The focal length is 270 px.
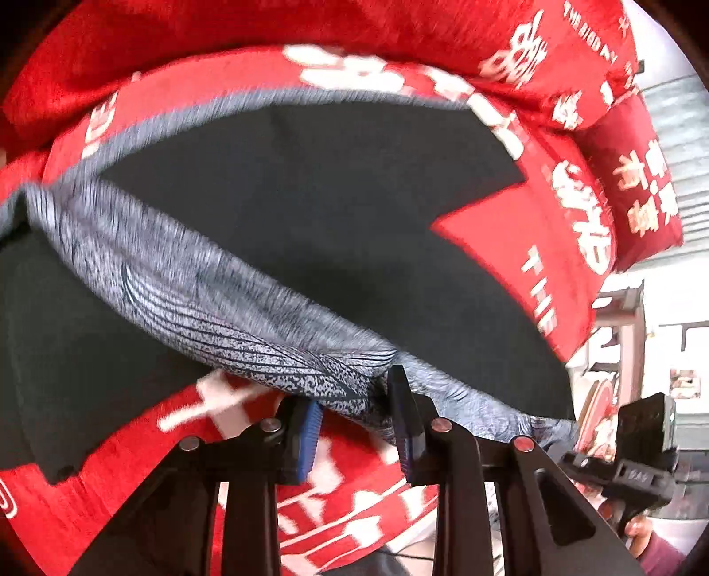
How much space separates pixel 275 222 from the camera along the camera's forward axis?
0.143m

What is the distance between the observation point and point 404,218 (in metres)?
0.177

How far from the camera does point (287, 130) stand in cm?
15.4

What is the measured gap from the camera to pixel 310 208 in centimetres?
15.2

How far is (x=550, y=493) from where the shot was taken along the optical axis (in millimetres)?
46

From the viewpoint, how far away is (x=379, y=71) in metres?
0.216

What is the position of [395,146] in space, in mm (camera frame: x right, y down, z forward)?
(31, -120, 186)

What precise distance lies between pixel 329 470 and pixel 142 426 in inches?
4.24

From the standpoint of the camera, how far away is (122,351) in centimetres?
10.3

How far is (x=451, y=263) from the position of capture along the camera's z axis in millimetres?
188

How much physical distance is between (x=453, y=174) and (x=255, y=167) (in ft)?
0.525

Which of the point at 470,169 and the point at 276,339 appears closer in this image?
the point at 276,339

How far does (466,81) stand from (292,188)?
0.369m

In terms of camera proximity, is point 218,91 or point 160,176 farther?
point 218,91

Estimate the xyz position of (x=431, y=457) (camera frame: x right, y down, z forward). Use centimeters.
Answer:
(2.1, 4.4, 6.7)

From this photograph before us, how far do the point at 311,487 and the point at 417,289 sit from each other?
13.5cm

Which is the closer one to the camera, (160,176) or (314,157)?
(160,176)

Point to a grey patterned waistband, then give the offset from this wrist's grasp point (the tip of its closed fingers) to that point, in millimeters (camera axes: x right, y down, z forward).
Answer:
(212,275), offset (-70, -48, -9)
